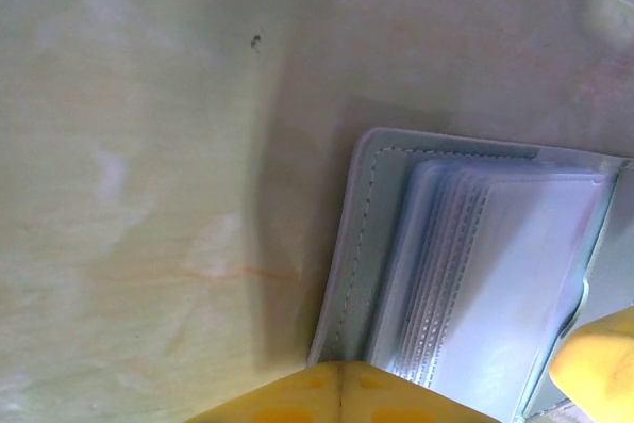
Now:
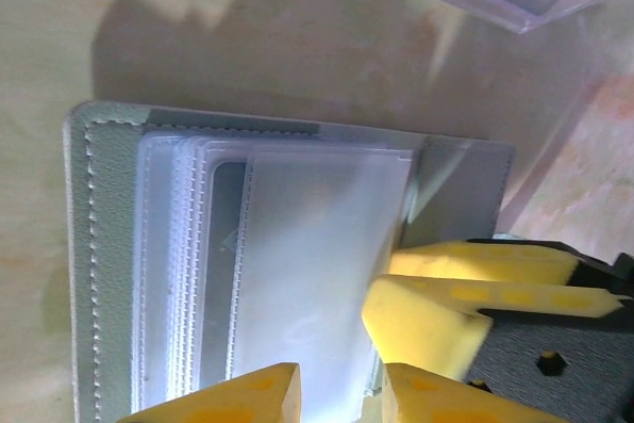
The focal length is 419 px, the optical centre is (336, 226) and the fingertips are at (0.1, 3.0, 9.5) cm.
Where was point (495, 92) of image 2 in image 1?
out of view
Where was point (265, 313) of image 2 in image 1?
[470, 343]
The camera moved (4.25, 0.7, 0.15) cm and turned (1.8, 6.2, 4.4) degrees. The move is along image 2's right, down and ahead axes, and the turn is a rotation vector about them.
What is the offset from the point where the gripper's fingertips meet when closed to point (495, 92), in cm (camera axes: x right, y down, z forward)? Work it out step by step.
In image 1: out of view, so can't triangulate
Depth ≈ 16.3 cm
Right of the camera = (x - centre x) × depth / focal length = (495 - 336) × 16.3 / 419 = 6.2 cm
Down from the camera = (y - centre y) × depth / focal length = (92 - 226) × 16.3 / 419 = -5.2 cm
From the fingertips = (right, down, depth) - fingertips = (6.2, -5.2, 16.3) - (0.1, 3.0, 9.5) = (6.1, -8.2, 6.8) cm
Between the fingers? no
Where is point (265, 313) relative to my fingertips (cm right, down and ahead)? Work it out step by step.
In image 1: (470, 343)
Lens distortion: small
Corrected for the turn = (470, 343) rotated by (-1.8, -6.2, -4.4) degrees = (431, 345)
Shift in x = 431 - 265 = 166 px
Pixels from centre = 431 - 336 = 95 px
Depth = (focal length × move right - pixels from centre × move ahead) / shift = (419 × 4.25 - 95 × 0.15) / 166 = (1780.75 - 14.25) / 166 = 1766.5 / 166 = 10.6 cm
Right of the camera = (x - centre x) × depth / focal length = (265 - 336) × 10.6 / 419 = -1.8 cm
Down from the camera = (y - centre y) × depth / focal length = (313 - 226) × 10.6 / 419 = 2.2 cm
From the fingertips = (right, down, depth) - fingertips = (-1.8, 2.2, 10.6) - (0.1, 3.0, 9.5) = (-1.9, -0.8, 1.1) cm
Between the fingers? maybe
